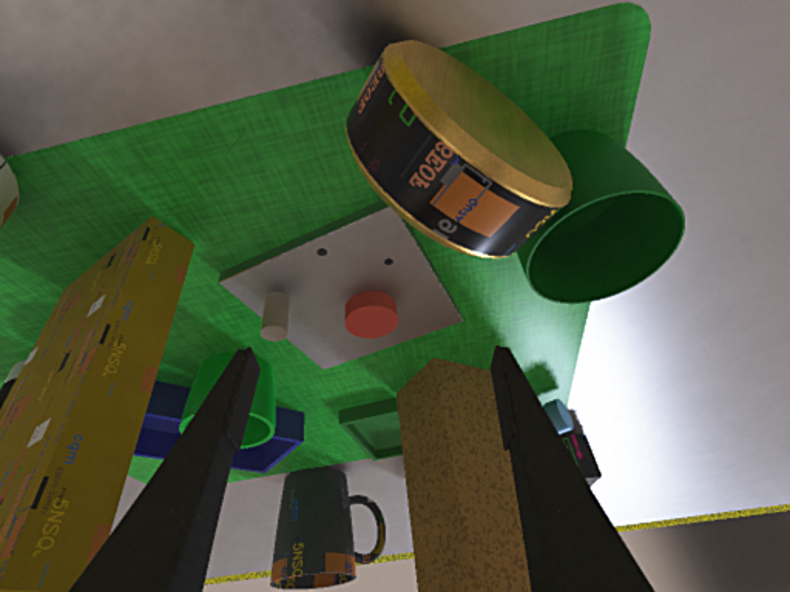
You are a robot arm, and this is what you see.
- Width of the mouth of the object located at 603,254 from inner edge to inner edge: 2.7 in
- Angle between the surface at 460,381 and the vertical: 0°
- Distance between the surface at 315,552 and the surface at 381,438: 5.1 in
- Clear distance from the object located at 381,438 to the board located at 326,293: 3.2 in
